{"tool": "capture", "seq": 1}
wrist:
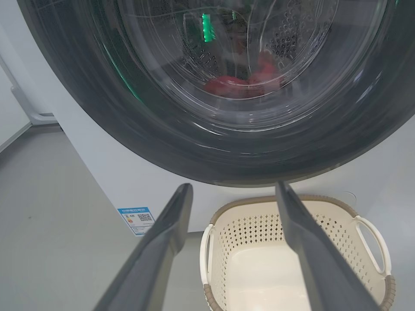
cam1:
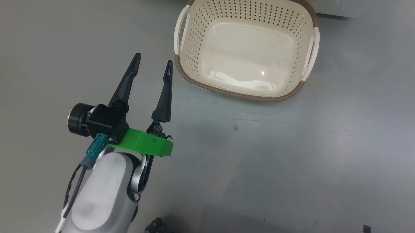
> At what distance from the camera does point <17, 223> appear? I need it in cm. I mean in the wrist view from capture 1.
46.9 cm.
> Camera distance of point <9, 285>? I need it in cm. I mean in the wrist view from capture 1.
38.1 cm.
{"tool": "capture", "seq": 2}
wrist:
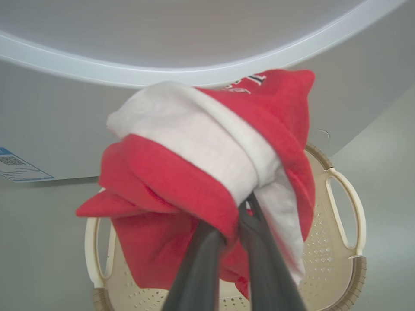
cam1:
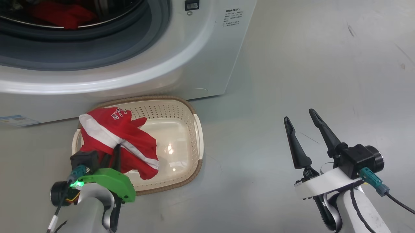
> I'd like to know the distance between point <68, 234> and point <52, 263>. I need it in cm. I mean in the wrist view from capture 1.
6.1 cm.
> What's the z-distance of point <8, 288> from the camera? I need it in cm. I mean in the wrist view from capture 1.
37.8 cm.
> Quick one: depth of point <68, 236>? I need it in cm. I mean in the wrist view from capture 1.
46.0 cm.
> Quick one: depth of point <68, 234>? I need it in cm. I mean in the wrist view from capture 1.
46.2 cm.
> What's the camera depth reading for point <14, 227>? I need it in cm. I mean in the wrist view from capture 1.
46.2 cm.
